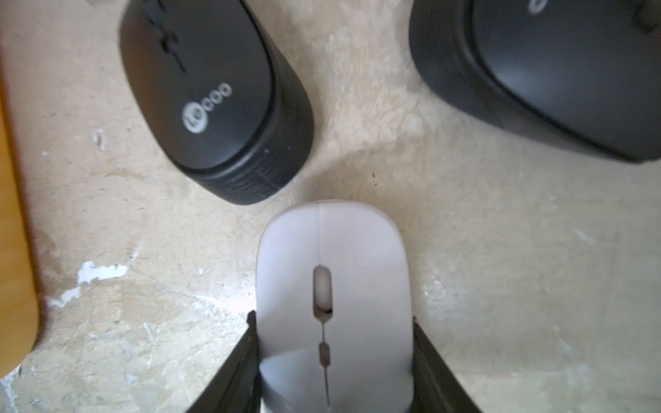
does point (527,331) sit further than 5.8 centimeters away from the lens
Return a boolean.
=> True
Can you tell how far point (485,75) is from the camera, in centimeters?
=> 7.0 centimeters
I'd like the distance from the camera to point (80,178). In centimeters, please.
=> 12.7 centimeters
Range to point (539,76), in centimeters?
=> 6.8 centimeters
